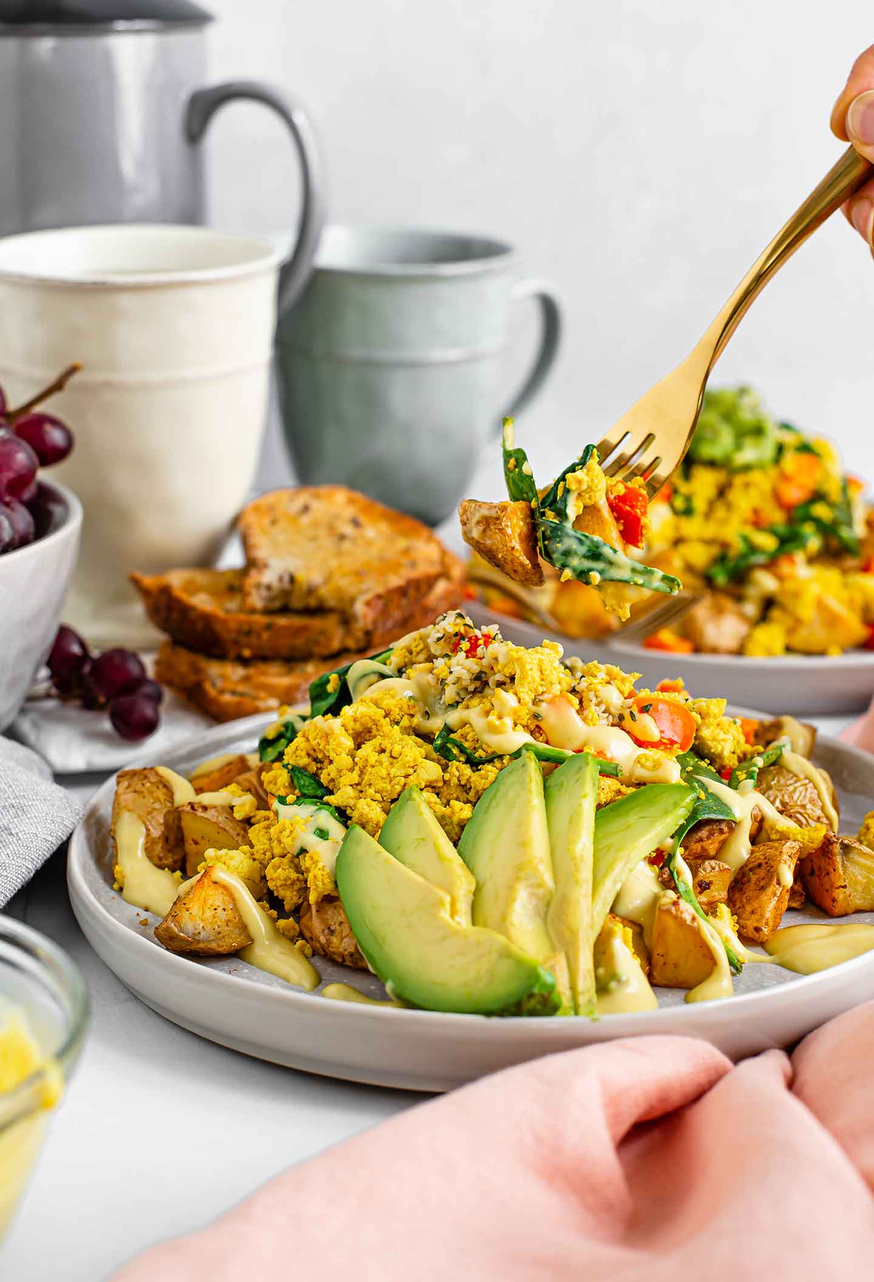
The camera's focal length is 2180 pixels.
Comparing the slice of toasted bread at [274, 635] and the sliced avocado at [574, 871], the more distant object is the slice of toasted bread.
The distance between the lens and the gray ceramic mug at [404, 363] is 98.9 cm.
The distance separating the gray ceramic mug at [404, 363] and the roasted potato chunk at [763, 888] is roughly 43.9 cm.
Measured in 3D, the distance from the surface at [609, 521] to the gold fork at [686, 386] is 5.2 cm.
